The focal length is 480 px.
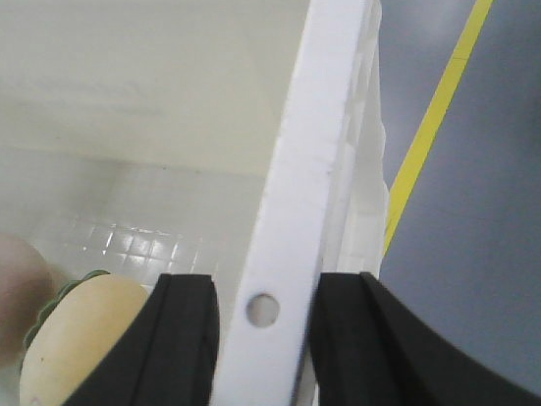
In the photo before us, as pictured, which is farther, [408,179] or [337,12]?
[408,179]

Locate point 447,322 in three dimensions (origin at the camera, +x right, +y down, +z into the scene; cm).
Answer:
(40.2, 27.2, 113.4)

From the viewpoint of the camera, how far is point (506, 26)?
1.51 m

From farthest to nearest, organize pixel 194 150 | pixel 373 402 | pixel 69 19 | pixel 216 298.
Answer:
pixel 194 150, pixel 69 19, pixel 216 298, pixel 373 402

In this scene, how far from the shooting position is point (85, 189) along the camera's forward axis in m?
0.40

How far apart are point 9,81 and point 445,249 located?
108.6 centimetres

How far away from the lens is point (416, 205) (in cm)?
129.2

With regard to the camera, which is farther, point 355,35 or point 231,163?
point 231,163

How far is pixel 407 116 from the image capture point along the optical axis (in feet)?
4.74

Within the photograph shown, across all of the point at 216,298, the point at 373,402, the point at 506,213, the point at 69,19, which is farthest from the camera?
the point at 506,213

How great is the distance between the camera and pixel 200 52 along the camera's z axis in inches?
9.96

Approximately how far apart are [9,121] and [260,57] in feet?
0.82

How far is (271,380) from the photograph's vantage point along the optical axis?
0.09 metres

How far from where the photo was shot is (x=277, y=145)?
11.9 cm

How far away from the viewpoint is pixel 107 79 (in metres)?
0.29

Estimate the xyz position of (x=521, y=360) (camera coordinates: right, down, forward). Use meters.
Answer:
(0.532, 0.332, 1.064)

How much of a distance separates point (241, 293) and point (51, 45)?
23.6 cm

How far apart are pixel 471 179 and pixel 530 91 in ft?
1.08

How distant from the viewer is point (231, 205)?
0.37 m

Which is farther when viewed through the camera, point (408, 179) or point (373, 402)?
point (408, 179)

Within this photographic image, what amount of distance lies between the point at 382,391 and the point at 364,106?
0.13 m

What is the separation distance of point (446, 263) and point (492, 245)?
11.6 centimetres

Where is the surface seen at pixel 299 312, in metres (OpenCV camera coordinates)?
(0.006, 0.022, 0.098)
